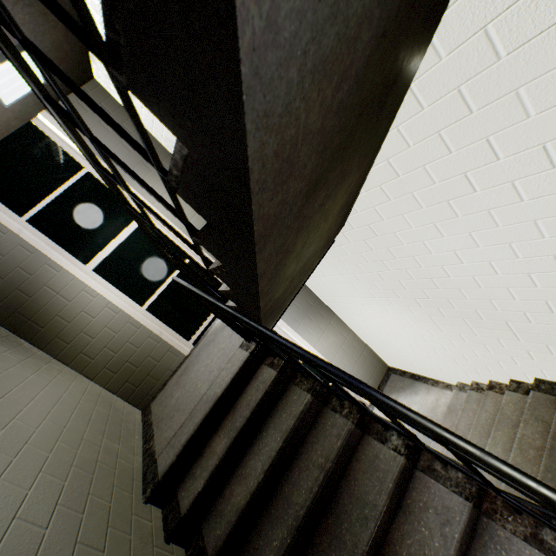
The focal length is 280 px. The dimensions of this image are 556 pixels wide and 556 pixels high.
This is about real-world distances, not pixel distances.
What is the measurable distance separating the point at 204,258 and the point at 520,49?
1.82m

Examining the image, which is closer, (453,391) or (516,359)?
(516,359)

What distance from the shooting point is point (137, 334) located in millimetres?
3771

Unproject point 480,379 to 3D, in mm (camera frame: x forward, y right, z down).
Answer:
(3900, 2846, 1420)

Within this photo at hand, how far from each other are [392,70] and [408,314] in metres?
3.16

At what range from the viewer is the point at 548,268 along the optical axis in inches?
79.1

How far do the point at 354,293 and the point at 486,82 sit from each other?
2966 millimetres

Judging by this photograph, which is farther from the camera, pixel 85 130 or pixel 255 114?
pixel 85 130

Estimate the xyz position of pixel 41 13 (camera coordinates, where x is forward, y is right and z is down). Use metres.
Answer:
(2.54, -2.16, -2.41)

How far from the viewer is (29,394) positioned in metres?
2.36

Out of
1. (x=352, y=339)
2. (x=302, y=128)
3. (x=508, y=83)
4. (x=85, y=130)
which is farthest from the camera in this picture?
(x=352, y=339)

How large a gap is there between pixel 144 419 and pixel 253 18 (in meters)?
4.05

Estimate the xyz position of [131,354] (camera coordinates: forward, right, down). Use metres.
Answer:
(3.73, -1.96, 1.02)

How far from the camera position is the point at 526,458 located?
8.95ft

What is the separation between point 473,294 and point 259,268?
253cm

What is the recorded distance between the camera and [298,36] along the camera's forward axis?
0.46m

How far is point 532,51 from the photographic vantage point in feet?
4.08

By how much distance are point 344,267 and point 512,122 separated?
2.36 m

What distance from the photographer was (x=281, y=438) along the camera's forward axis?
2.03 m

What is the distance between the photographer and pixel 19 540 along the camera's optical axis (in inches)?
50.8

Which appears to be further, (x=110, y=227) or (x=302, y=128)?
(x=110, y=227)

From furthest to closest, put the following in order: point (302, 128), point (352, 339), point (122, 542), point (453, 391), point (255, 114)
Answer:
point (352, 339) → point (453, 391) → point (122, 542) → point (302, 128) → point (255, 114)

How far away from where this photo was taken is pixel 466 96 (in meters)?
1.51
